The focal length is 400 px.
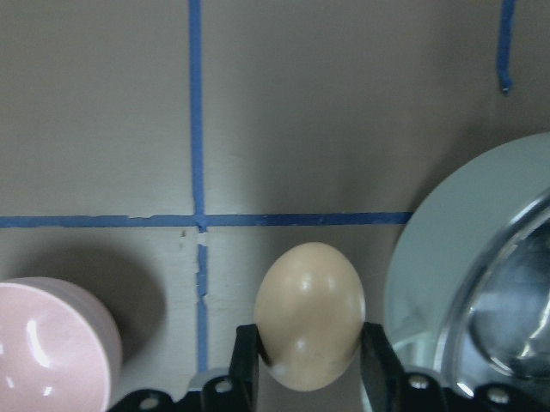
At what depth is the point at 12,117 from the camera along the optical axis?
1.101 ft

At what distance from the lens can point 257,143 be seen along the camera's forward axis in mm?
331

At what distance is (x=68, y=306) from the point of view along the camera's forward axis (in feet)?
1.00

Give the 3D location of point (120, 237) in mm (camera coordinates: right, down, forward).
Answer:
(-138, 28, 347)

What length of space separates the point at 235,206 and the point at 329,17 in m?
0.17

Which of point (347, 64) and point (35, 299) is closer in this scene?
point (347, 64)

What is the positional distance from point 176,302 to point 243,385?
0.26 m

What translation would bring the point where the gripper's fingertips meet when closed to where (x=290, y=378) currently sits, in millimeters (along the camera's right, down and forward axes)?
(-8, 6, -12)

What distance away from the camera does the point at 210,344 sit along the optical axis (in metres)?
0.36

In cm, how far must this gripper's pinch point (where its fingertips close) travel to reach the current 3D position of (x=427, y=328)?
9.1

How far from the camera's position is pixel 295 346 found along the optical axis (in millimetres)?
146

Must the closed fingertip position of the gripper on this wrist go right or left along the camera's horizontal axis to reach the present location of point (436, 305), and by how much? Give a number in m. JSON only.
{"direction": "right", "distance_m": 0.074}

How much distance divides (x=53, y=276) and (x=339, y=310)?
306 millimetres

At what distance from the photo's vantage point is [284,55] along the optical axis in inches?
12.59

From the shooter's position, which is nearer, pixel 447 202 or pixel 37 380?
pixel 447 202

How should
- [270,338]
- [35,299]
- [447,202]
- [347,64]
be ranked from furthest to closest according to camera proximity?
[35,299] → [347,64] → [447,202] → [270,338]

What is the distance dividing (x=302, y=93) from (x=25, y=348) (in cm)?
33.3

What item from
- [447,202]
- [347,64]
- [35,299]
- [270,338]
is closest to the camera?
[270,338]

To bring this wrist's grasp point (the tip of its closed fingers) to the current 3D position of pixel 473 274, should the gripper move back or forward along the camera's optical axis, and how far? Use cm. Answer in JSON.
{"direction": "forward", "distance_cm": 4.9}

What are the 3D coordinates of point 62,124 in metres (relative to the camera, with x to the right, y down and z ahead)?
(-0.183, -0.068, 0.335)

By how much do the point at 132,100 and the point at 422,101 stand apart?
0.24 m

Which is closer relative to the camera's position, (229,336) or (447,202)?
(447,202)

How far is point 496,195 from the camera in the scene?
0.21m

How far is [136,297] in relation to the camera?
0.35 metres

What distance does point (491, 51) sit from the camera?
0.31m

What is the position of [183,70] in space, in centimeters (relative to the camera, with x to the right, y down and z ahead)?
(-7.8, -11.0, 32.5)

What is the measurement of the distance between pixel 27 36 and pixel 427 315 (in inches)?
14.45
